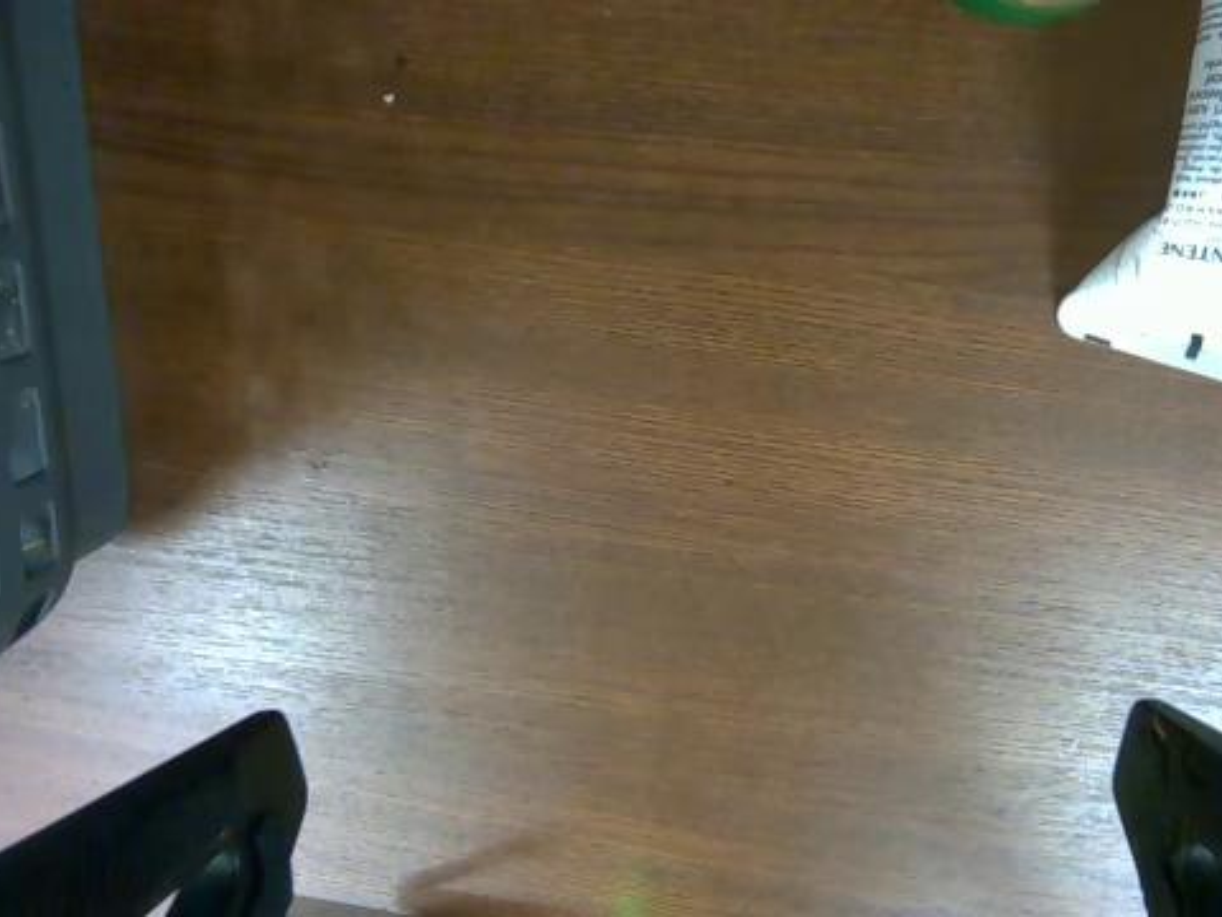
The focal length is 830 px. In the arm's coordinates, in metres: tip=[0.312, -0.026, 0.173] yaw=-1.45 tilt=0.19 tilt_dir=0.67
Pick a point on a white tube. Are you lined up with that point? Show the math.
White tube: at (1218, 294)
Going straight down, the gripper lands at: (768, 401)
Offset right in the image ≈ 0.113 m
Offset up in the image ≈ 0.042 m
Image right, in the arm's axes = (cos(yaw), sin(yaw)) = (cos(-1.45), sin(-1.45)) = (0.121, -0.993)
Image up, in the arm's axes = (-sin(yaw), cos(yaw)) = (0.993, 0.121)
Move = offset right · image right + offset up · image up = 0.113 · (0.121, -0.993) + 0.042 · (0.993, 0.121) = (0.055, -0.107) m
New position = tip + move = (0.312, -0.026) + (0.055, -0.107) = (0.367, -0.133) m
Length of the move = √(0.055² + (-0.107)²) = 0.120 m
Lined up (within 0.02 m)? 0.120 ≥ 0.02, so no
